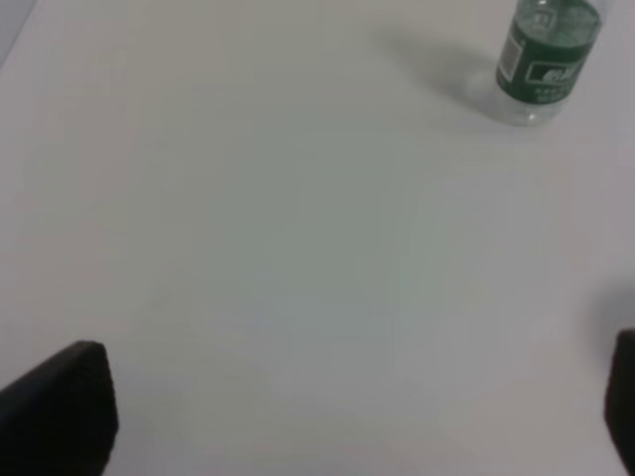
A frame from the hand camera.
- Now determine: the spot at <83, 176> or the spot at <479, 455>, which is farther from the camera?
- The spot at <83, 176>
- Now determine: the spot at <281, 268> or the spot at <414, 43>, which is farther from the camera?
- The spot at <414, 43>
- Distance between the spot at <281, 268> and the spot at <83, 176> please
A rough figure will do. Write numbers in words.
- One hundred sixty-one millimetres
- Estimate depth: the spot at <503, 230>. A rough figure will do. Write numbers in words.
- Four hundred seven millimetres
